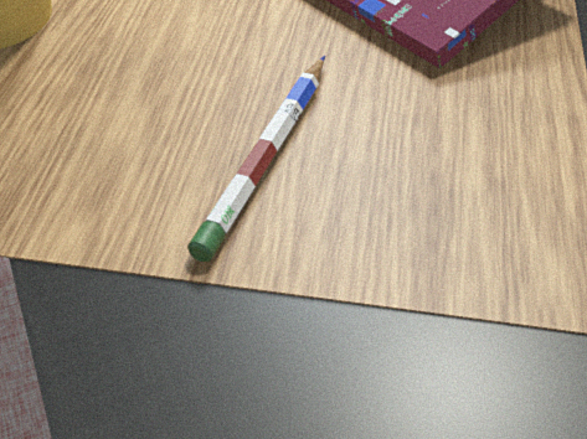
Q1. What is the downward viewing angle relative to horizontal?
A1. ~46°

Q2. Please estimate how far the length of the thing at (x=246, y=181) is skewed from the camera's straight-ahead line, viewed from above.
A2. ~23°

